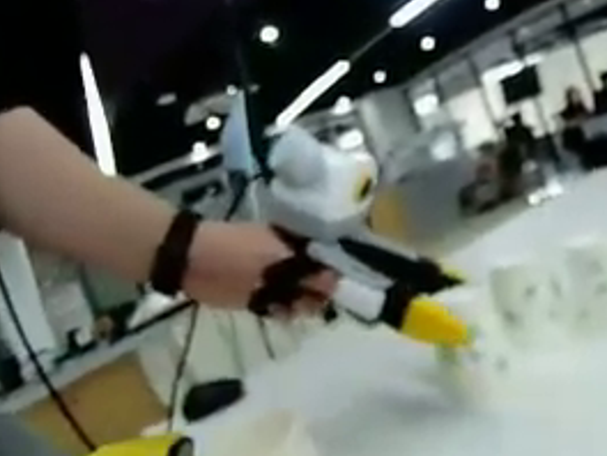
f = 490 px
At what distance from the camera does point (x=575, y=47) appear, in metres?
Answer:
Roughly 4.560m.
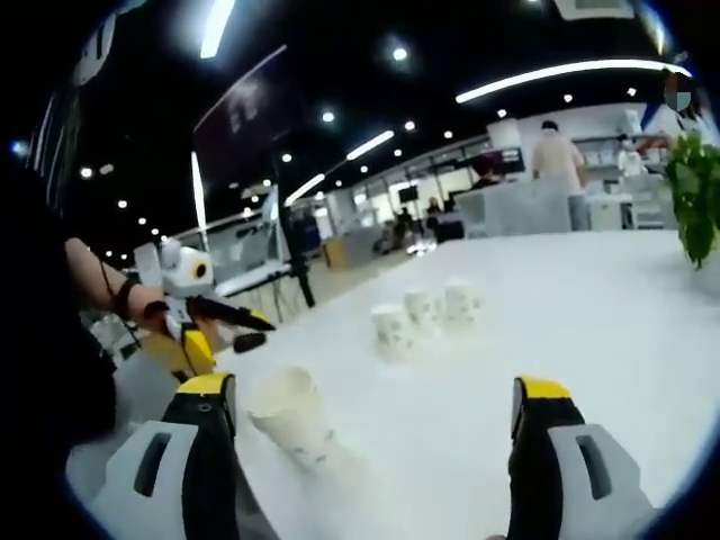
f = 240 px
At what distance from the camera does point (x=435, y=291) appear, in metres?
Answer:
Roughly 0.596m.
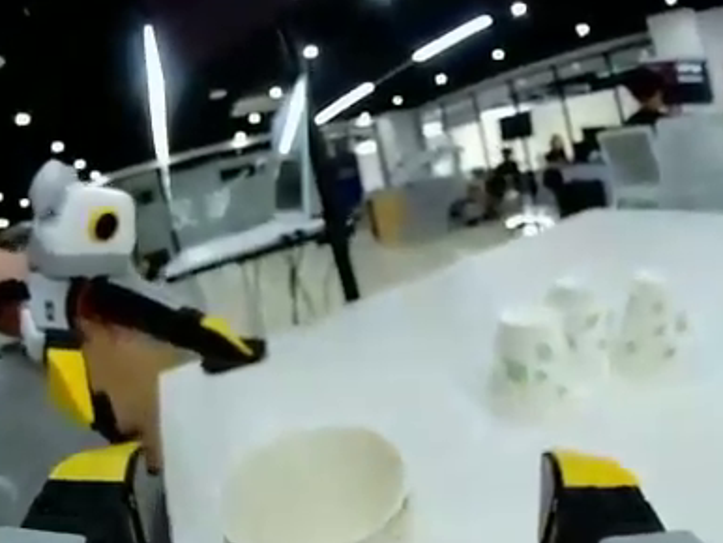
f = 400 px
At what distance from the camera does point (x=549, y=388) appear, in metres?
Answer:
Roughly 0.259m.
